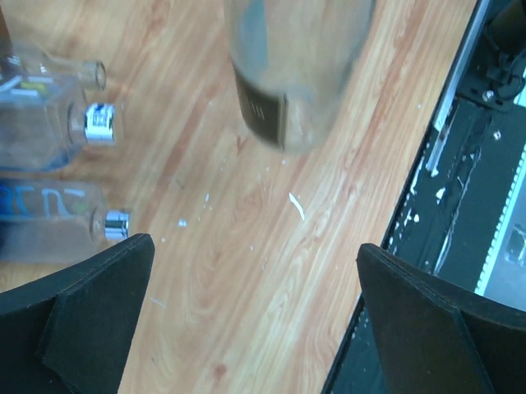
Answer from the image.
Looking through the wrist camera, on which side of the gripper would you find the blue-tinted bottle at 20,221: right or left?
left
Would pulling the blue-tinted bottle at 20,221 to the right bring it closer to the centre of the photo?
yes
